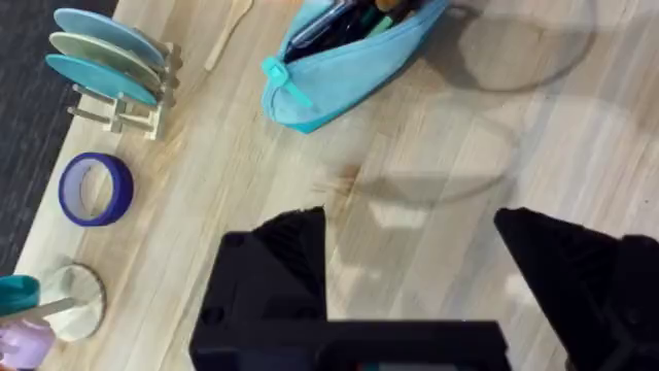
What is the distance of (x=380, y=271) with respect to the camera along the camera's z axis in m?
0.413

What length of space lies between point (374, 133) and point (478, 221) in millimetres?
146

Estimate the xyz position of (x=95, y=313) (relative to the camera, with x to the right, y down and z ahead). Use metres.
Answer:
(-0.304, 0.163, 0.492)

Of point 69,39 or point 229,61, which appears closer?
point 69,39

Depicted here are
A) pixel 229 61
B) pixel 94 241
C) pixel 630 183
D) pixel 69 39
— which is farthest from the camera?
pixel 94 241

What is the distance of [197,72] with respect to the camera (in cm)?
48.3

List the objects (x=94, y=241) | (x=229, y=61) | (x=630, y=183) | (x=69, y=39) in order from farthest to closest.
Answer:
(x=94, y=241) → (x=229, y=61) → (x=69, y=39) → (x=630, y=183)

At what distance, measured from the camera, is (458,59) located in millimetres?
406

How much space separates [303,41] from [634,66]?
1.063 ft

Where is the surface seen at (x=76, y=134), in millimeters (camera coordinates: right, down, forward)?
(-349, -76, 523)

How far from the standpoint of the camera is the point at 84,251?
50.9 centimetres

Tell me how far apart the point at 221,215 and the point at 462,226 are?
0.281 metres

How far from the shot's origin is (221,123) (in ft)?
1.544

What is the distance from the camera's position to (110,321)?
1.619 ft

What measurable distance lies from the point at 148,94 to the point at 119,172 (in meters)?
0.114

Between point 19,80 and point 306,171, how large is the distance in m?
1.939

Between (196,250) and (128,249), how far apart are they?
10.1 centimetres

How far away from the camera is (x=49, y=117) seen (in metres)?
1.662

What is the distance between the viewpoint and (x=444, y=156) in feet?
1.324

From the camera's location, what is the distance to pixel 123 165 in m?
0.496

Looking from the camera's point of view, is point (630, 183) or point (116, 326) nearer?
point (630, 183)

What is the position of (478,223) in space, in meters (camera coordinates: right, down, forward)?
(0.158, 0.035, 0.392)

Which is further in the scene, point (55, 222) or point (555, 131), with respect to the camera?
point (55, 222)
